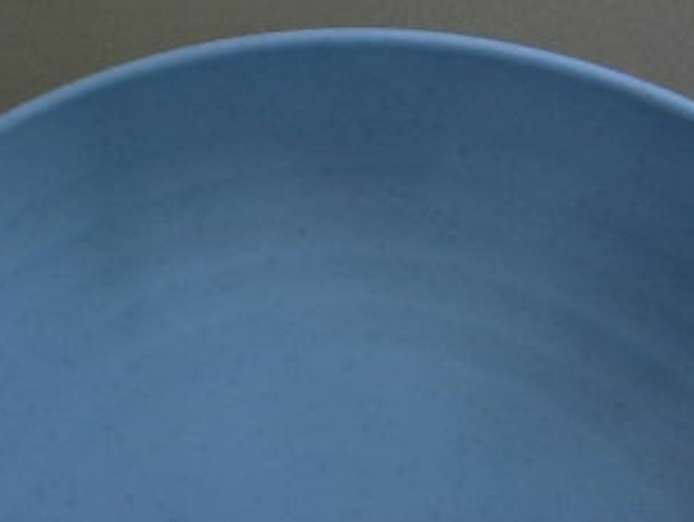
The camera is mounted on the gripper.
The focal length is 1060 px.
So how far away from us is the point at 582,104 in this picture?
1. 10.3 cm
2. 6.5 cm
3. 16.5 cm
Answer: 3
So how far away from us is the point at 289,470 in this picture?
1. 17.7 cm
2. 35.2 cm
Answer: 1
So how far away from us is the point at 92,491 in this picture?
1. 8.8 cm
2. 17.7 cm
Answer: 2
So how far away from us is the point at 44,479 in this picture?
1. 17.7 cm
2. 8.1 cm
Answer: 1
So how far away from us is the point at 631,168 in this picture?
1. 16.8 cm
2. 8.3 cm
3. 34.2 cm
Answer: 1
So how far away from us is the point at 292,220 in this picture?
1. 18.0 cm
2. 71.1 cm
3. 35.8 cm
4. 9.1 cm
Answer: 1
